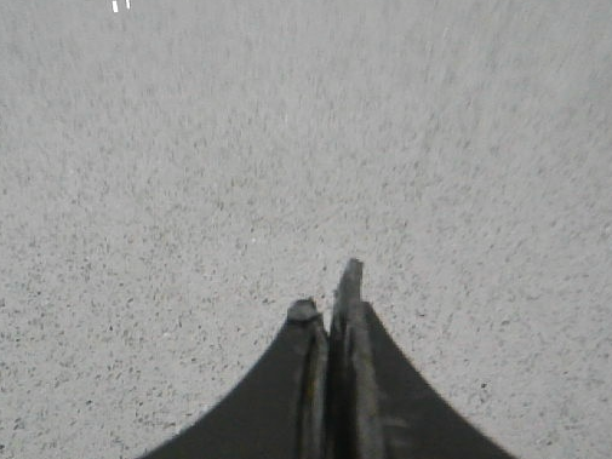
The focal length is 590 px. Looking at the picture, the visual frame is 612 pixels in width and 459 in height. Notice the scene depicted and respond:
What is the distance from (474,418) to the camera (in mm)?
298

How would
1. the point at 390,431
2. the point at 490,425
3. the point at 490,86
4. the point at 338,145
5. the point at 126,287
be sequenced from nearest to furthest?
1. the point at 390,431
2. the point at 490,425
3. the point at 126,287
4. the point at 338,145
5. the point at 490,86

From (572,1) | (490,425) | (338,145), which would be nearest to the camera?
(490,425)

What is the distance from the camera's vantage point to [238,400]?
83 mm

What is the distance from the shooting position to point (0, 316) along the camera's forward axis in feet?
1.147

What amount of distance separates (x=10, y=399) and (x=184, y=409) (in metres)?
0.090

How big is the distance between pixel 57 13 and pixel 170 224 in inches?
11.45

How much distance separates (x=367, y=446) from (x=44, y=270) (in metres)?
0.337

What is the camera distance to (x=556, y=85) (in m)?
0.464

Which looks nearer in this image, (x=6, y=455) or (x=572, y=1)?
(x=6, y=455)

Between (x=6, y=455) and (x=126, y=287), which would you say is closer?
(x=6, y=455)

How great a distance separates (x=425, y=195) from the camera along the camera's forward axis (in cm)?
39.5

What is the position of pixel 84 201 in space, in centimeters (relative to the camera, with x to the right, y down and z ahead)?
(-14.6, -1.9, 40.4)

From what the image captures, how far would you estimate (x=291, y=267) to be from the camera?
1.190 feet

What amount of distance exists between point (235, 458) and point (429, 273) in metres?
0.300

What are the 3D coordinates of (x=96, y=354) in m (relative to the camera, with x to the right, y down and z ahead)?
(-0.113, 0.067, 0.332)

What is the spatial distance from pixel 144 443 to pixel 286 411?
0.248 metres

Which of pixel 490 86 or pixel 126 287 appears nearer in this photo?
pixel 126 287

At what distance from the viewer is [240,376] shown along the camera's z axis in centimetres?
31.9

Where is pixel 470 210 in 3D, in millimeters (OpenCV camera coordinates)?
(108, -13, 385)

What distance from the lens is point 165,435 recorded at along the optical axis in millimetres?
301

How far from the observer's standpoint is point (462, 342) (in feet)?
1.065

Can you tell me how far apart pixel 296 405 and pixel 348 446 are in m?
0.011
